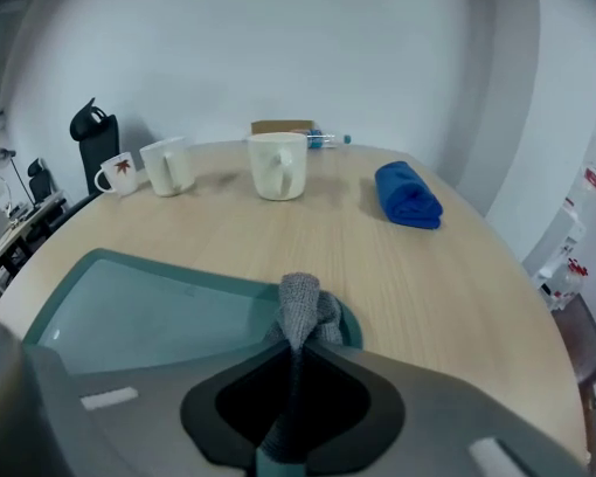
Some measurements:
> Please tell me the depth of the grey cloth located at (300, 297) as seen from the camera.
a. 7 inches b. 11 inches c. 4 inches
c
> Tell me which of point (439, 340) and point (414, 143) sits nearer to the lens.
a. point (414, 143) b. point (439, 340)
b
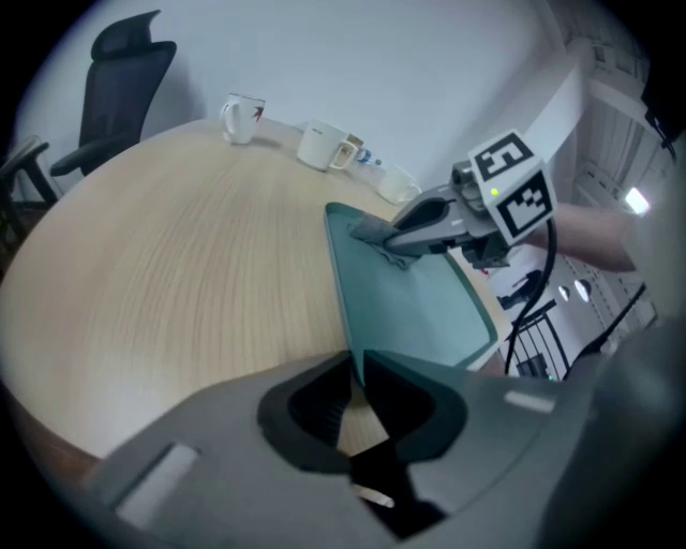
> Please tell me the depth of the cloth located at (378, 232) as seen from the camera.
a. 4 inches b. 1 inch c. 2 inches d. 8 inches
d
> Tell me which of point (403, 177) and the tray located at (418, 315) sits nearer to the lens.
a. the tray located at (418, 315) b. point (403, 177)
a
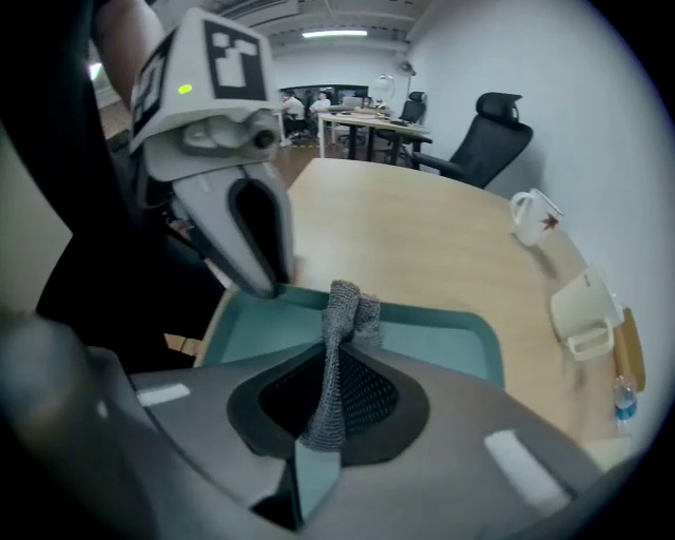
> Please tell me the depth of the grey cloth located at (343, 307) as seen from the camera.
a. 5 inches b. 7 inches
a
> Tell me which of point (388, 243) and the teal tray located at (449, 340) sits nearer to the lens.
a. the teal tray located at (449, 340) b. point (388, 243)
a
